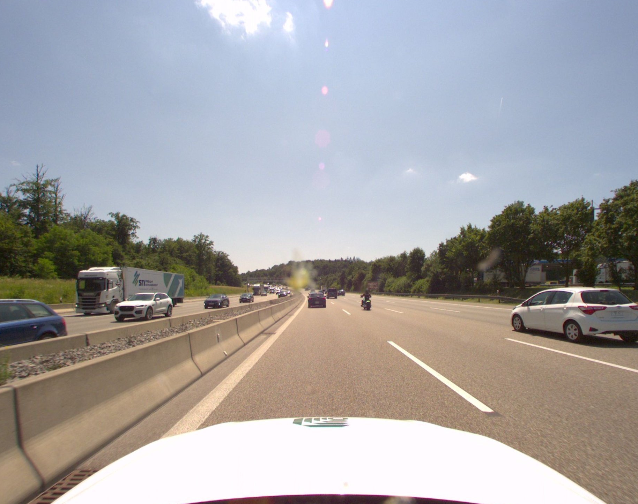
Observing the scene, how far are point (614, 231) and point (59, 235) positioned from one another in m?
71.3

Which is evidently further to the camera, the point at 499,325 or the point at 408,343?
the point at 499,325

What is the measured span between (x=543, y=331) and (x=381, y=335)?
16.1ft

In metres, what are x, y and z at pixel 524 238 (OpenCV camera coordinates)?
(23.15, -1.29, 38.84)

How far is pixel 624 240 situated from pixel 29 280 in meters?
65.2

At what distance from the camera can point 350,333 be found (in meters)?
11.7

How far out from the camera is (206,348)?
22.2 feet

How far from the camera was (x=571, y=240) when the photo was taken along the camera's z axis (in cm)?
3635

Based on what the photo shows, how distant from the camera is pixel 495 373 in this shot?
5.87 metres

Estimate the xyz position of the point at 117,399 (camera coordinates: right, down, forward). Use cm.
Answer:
(-228, 166, 365)

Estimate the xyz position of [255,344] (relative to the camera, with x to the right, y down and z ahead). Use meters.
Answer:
(-1.86, 2.69, 9.69)

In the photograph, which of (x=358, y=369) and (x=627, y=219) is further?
(x=627, y=219)

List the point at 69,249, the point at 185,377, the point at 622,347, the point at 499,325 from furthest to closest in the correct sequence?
the point at 69,249
the point at 499,325
the point at 622,347
the point at 185,377

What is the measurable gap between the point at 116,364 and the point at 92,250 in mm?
64159

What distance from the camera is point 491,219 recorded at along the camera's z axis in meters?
43.1

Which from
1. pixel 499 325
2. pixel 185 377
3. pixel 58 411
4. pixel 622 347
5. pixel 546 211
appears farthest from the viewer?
pixel 546 211

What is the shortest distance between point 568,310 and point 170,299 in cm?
2184

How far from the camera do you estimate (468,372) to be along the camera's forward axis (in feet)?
19.6

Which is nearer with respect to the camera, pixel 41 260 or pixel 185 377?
pixel 185 377

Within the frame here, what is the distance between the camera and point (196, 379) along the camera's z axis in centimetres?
564

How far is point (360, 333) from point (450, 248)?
5067 cm

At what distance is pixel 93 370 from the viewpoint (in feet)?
11.3

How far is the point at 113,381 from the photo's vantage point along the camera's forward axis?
145 inches
